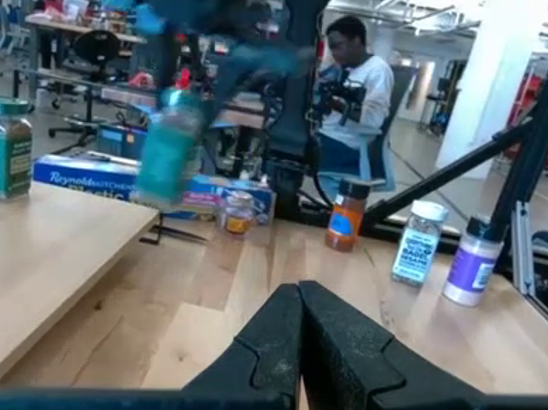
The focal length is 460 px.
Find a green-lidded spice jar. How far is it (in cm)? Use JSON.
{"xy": [3, 132], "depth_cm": 46.4}
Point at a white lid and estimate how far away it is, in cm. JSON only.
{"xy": [432, 211], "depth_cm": 58.2}
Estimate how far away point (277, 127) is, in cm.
69.9
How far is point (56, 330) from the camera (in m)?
0.380
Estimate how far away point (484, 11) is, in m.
3.563
